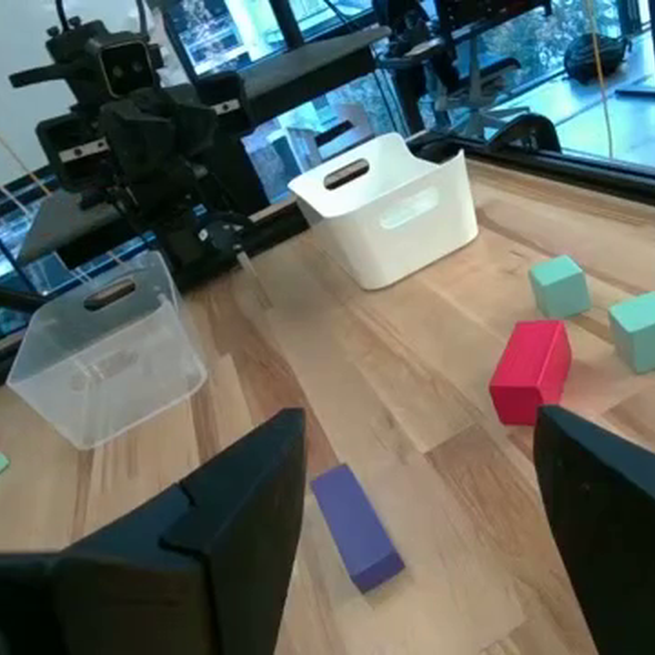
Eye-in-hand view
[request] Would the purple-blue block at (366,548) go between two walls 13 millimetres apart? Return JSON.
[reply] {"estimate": false}
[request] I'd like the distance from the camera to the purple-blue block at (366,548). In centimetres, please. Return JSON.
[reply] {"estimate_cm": 28.3}
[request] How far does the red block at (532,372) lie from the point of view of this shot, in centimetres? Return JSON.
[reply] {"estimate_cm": 32.1}
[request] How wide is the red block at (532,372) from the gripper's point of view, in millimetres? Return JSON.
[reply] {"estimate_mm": 40}
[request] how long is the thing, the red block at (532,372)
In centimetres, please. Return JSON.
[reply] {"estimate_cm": 6.5}
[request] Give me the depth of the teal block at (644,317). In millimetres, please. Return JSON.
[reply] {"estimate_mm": 323}
